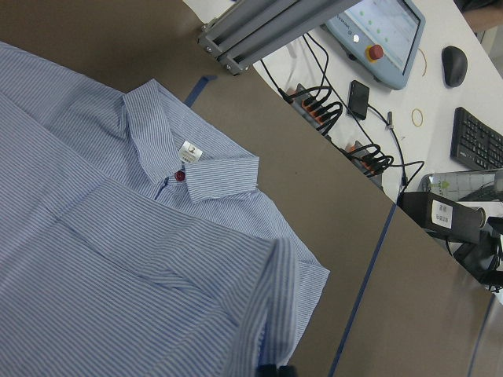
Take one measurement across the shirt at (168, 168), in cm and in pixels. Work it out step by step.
Real size ≈ 11.9 cm
Opposite edges: (146, 196), (207, 123)
Size in the image = √((207 − 146)² + (196 − 123)²) = 95 px
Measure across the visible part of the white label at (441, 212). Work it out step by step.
Real size ≈ 4.9 cm
Opposite edges: (441, 226), (442, 204)
Size in the image = √((442 − 441)² + (226 − 204)²) = 22 px
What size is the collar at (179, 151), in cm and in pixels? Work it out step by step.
Real size ≈ 16.1 cm
Opposite edges: (126, 111), (236, 193)
Size in the image = √((236 − 126)² + (193 − 111)²) = 137 px
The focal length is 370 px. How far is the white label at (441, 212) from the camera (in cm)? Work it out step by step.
Distance = focal length × real size / size in the image = 370 × 4.9 / 22 = 82.4 cm
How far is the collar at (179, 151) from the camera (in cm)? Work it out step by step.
Distance = focal length × real size / size in the image = 370 × 16.1 / 137 = 43.5 cm
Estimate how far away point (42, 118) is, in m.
0.359
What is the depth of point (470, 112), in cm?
102.1
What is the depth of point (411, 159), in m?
0.861
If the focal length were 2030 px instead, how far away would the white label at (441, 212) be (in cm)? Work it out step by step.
Distance = focal length × real size / size in the image = 2030 × 4.9 / 22 = 452.1 cm
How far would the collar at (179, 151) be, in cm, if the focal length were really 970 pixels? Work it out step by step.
Distance = focal length × real size / size in the image = 970 × 16.1 / 137 = 114.0 cm
